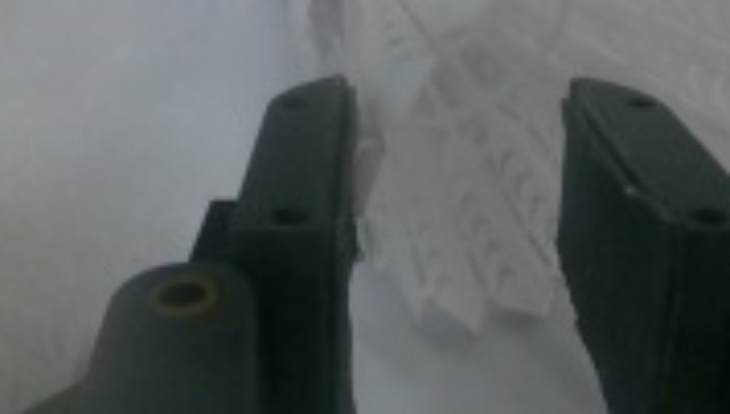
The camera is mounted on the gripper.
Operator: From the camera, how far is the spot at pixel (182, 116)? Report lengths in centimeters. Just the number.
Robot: 16.2
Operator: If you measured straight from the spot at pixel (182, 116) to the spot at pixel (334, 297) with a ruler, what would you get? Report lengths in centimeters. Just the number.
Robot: 9.7
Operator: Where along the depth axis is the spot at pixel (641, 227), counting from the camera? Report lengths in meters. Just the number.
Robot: 0.075
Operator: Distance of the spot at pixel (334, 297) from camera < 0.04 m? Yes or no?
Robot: no
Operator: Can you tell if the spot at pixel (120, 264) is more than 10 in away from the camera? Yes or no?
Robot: no
